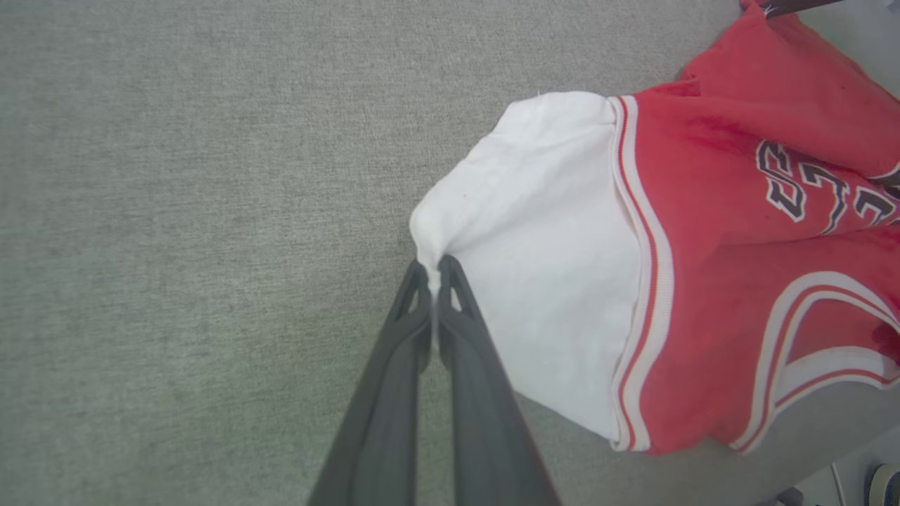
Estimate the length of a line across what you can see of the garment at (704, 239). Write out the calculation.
Actual size ≈ 18.2 cm
Endpoints: (637, 93), (782, 409)
Size in pixels = √((782 - 637)² + (409 - 93)²) = 348 px
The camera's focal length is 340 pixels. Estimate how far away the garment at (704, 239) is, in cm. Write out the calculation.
Distance from the camera = focal length · actual size / size in pixels = 340 · 18.2 / 348 = 17.8 cm
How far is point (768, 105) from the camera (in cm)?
19.1
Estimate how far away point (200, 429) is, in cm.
11.5
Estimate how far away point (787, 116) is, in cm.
18.9
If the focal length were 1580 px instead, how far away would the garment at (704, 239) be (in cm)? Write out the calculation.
Distance from the camera = focal length · actual size / size in pixels = 1580 · 18.2 / 348 = 82.6 cm
